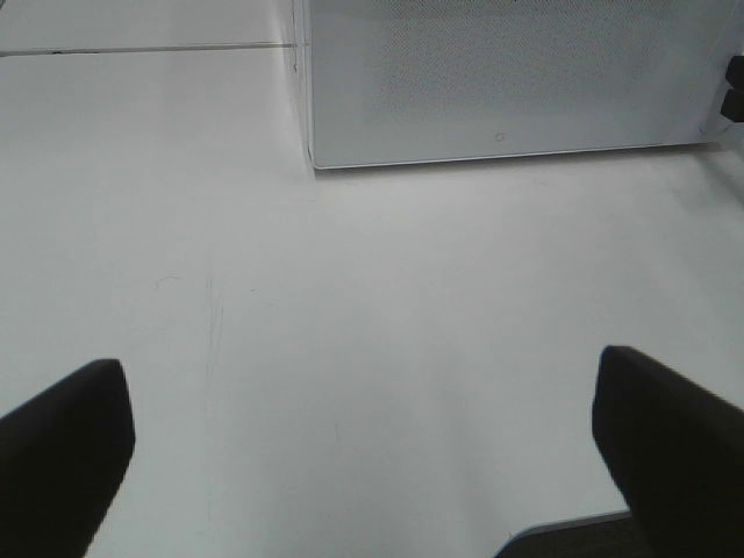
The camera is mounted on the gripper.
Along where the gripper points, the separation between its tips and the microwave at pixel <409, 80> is 37.8 cm.
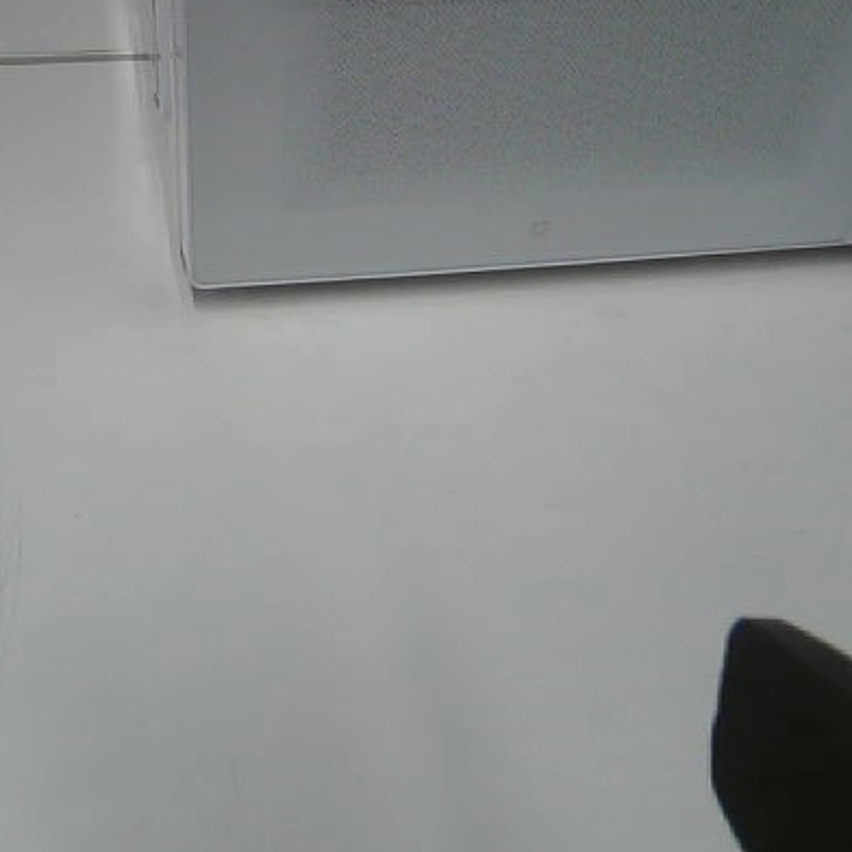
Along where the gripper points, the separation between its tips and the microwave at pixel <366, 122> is 37.7 cm.
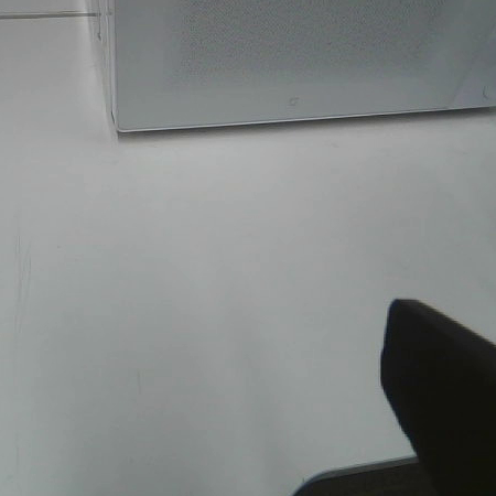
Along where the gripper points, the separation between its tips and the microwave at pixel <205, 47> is 37.8 cm.
